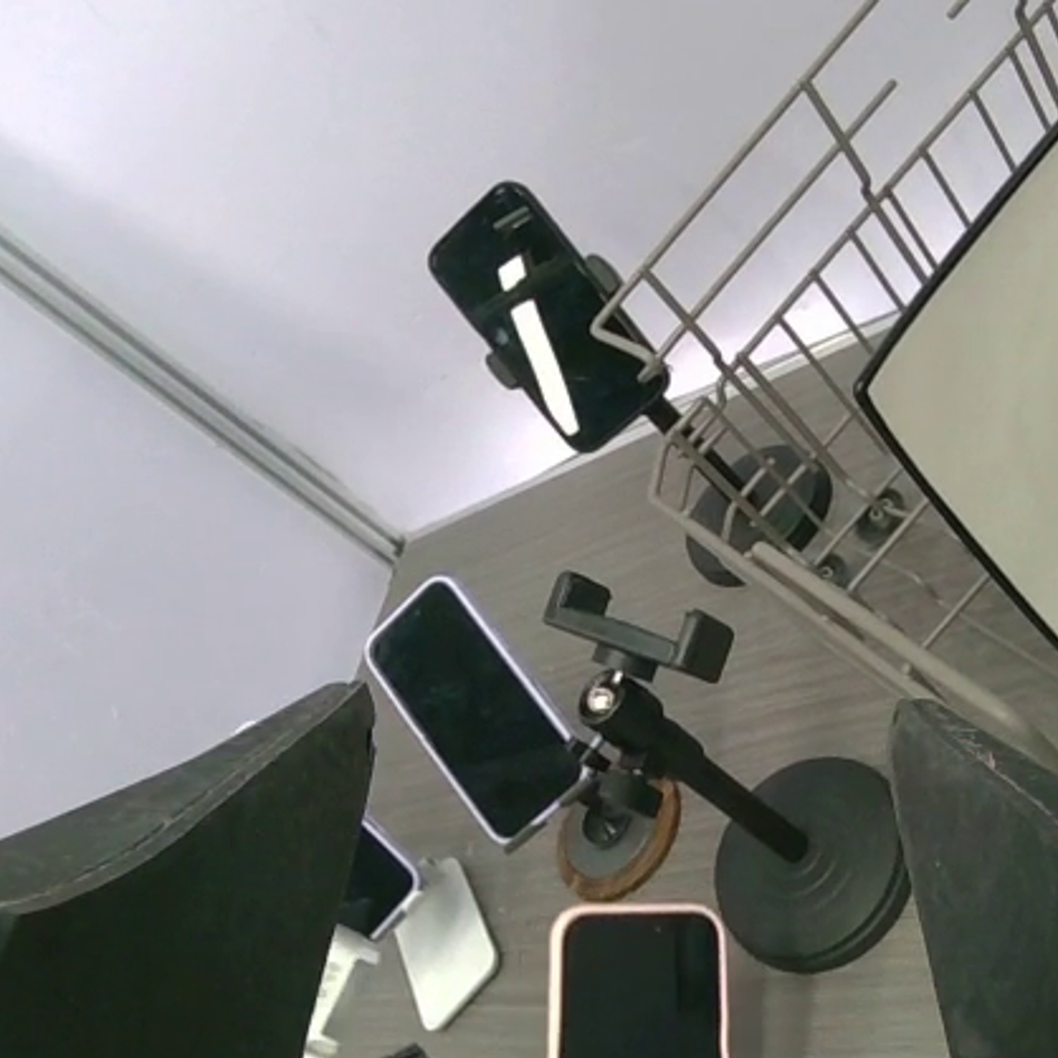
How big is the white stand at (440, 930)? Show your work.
Real size: about 8.8 cm
Endpoints: (420, 868), (465, 1002)
Size in pixels = sqrt((465 - 420)^2 + (1002 - 868)^2) = 141 px
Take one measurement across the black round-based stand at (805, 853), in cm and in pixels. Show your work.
Real size: about 10.6 cm
Endpoints: (787, 770), (831, 968)
Size in pixels = sqrt((831 - 787)^2 + (968 - 770)^2) = 203 px
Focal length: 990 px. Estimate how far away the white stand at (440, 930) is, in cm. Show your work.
Depth = focal length * real size / size in pixels = 990 * 8.8 / 141 = 61.8 cm
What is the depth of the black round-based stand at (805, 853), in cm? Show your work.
Depth = focal length * real size / size in pixels = 990 * 10.6 / 203 = 51.7 cm
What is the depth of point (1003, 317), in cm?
30.2
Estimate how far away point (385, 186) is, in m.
0.748
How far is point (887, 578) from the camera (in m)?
0.587
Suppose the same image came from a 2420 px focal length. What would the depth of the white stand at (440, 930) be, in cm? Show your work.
Depth = focal length * real size / size in pixels = 2420 * 8.8 / 141 = 151.0 cm
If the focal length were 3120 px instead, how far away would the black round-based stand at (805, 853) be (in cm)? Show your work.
Depth = focal length * real size / size in pixels = 3120 * 10.6 / 203 = 162.9 cm
